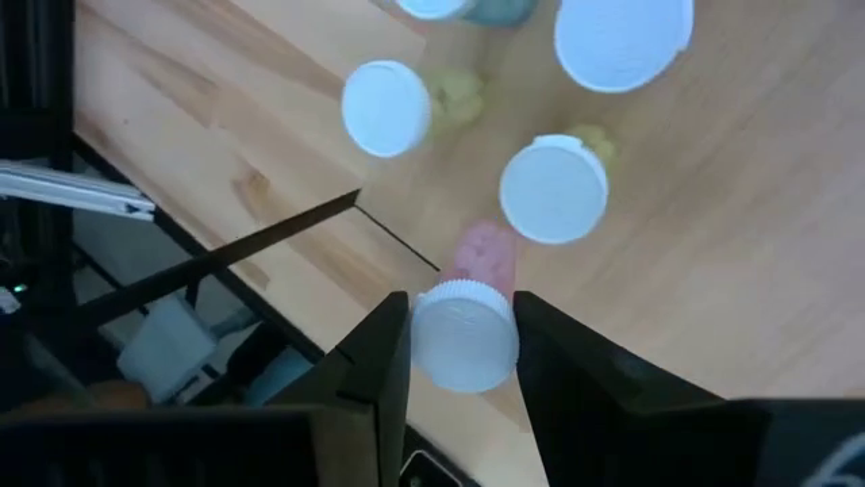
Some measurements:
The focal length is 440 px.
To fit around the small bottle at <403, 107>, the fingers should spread 2.0 centimetres.
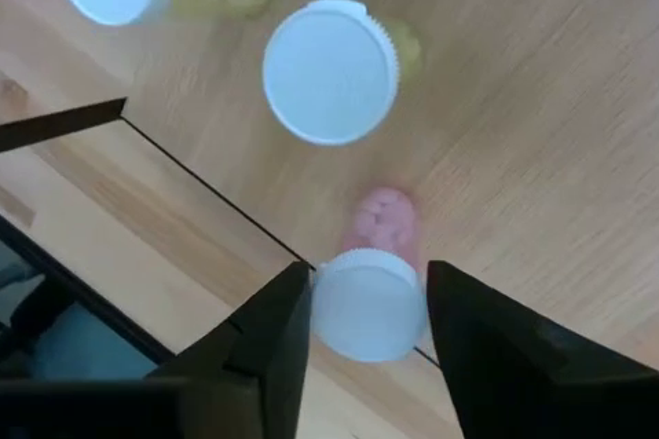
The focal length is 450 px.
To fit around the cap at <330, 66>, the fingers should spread 2.7 centimetres.
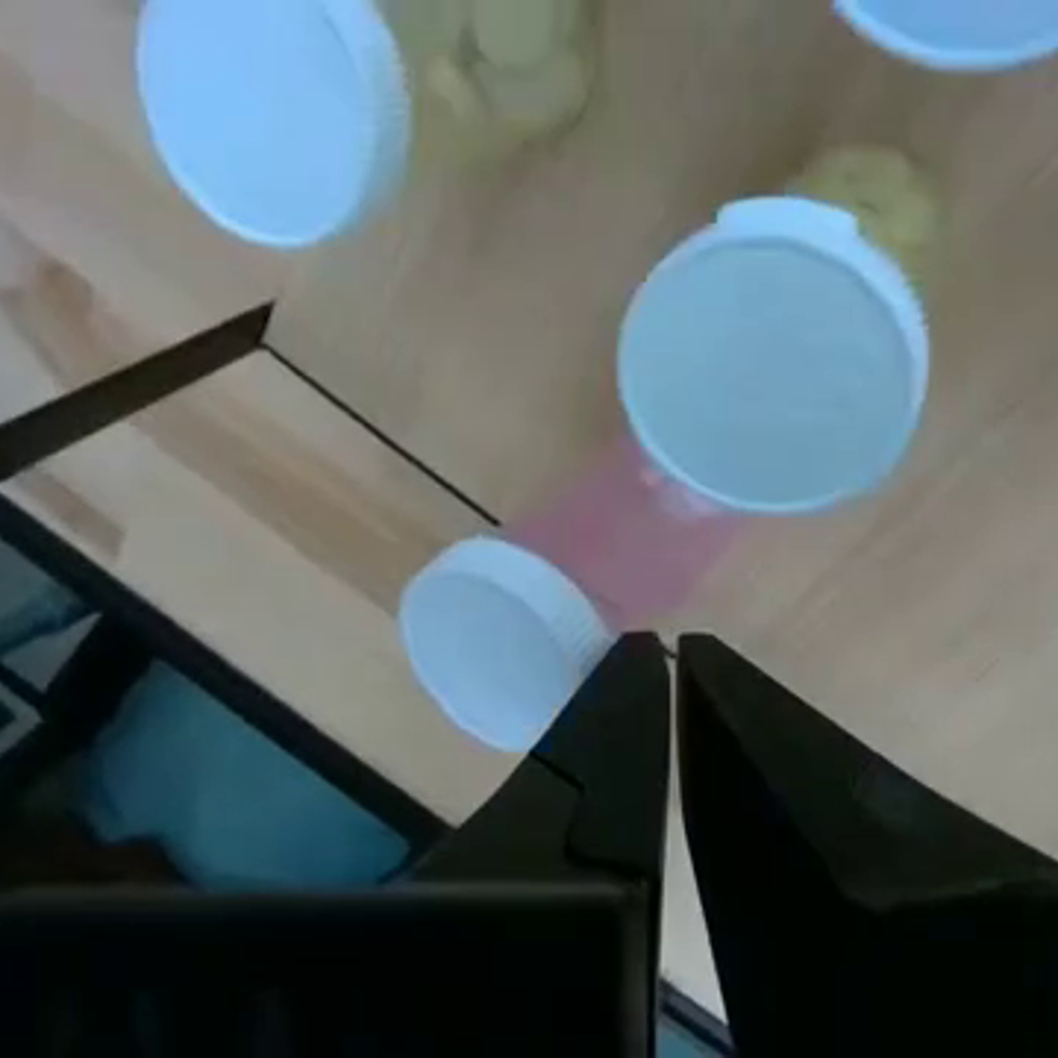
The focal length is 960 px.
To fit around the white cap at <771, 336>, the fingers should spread 2.6 centimetres.
